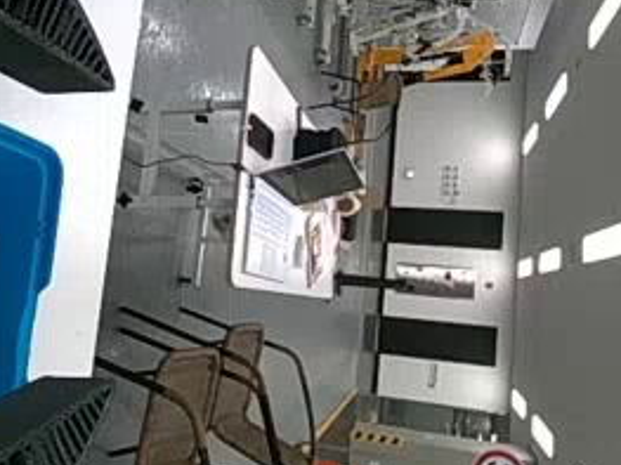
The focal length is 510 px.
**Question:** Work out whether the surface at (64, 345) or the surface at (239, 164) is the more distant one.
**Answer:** The surface at (239, 164)

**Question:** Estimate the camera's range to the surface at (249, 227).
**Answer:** 124 cm

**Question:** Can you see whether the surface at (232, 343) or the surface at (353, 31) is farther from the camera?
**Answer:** The surface at (353, 31)

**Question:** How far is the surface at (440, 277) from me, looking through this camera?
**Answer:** 796 cm

